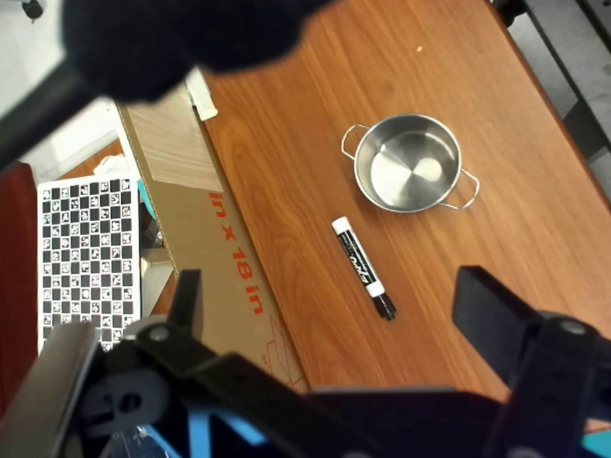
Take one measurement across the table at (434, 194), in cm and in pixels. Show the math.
True span ~ 34.9 cm
Opposite edges: (263, 269), (568, 136)
Span in the image = sqrt((568 - 263)**2 + (269 - 136)**2) = 333 px
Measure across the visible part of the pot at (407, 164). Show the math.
True span ~ 10.3 cm
Opposite edges: (407, 114), (413, 212)
Span in the image = sqrt((413 - 407)**2 + (212 - 114)**2) = 98 px
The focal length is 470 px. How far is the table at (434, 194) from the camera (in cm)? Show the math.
Depth = focal length * true span / span in the image = 470 * 34.9 / 333 = 49.3 cm
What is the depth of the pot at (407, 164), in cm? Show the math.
Depth = focal length * true span / span in the image = 470 * 10.3 / 98 = 49.4 cm
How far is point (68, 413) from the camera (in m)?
0.084
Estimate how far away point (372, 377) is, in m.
0.525
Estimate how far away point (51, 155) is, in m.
1.991
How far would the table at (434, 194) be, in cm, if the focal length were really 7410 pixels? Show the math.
Depth = focal length * true span / span in the image = 7410 * 34.9 / 333 = 776.6 cm
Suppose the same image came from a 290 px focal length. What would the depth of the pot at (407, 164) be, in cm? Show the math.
Depth = focal length * true span / span in the image = 290 * 10.3 / 98 = 30.5 cm
